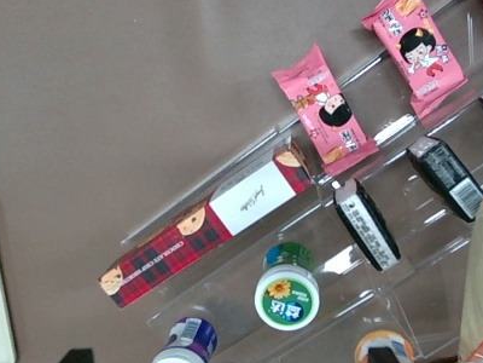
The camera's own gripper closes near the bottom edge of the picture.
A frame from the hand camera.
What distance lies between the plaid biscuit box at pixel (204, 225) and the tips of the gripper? 29.6 cm
